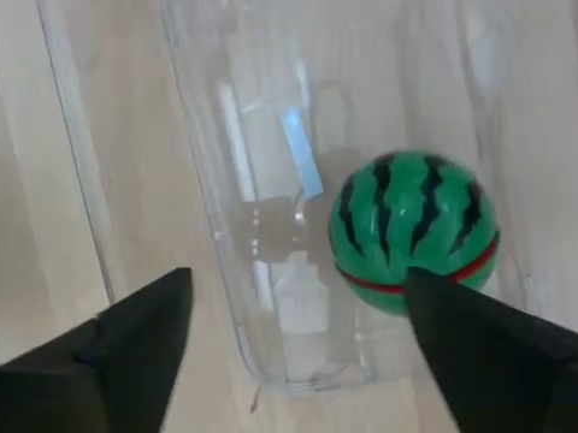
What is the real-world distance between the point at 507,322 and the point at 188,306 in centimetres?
7.1

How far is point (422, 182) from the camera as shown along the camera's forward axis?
0.137m

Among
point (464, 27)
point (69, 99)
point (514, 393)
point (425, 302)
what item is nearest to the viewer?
point (514, 393)

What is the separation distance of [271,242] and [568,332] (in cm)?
14.2

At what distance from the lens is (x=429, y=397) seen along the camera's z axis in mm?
199

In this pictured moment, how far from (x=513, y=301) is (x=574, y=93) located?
9.8 cm

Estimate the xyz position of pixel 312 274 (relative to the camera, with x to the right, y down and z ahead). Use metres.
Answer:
(0.012, 0.030, 0.199)

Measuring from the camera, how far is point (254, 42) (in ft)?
0.630

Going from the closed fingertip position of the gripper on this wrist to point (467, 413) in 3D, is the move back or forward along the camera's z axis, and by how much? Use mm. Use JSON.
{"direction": "back", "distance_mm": 28}

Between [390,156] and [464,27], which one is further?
[464,27]

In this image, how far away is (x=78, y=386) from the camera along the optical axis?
0.168 ft

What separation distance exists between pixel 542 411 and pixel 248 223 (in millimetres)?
153

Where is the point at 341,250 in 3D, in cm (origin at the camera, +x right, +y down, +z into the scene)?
(1.9, 1.3, 14.7)

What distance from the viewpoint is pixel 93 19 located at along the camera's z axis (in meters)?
0.199

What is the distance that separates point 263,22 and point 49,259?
0.174m

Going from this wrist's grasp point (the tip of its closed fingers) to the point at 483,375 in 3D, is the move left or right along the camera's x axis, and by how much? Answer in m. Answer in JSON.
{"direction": "right", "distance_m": 0.034}

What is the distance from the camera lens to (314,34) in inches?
7.43

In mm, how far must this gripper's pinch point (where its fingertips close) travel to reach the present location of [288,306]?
96

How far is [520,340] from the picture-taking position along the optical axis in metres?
0.067

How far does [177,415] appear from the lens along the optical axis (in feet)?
0.702

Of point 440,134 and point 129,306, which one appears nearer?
point 129,306

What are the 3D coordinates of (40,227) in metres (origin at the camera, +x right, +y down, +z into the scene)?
(-0.142, 0.006, 0.213)

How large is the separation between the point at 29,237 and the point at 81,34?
11.7 cm

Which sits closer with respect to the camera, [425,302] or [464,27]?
[425,302]

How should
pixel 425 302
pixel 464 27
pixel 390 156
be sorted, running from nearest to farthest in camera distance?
pixel 425 302 < pixel 390 156 < pixel 464 27

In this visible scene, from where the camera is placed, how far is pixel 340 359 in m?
0.202

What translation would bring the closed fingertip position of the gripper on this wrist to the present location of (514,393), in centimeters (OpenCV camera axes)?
(3.5, 1.1, -4.1)
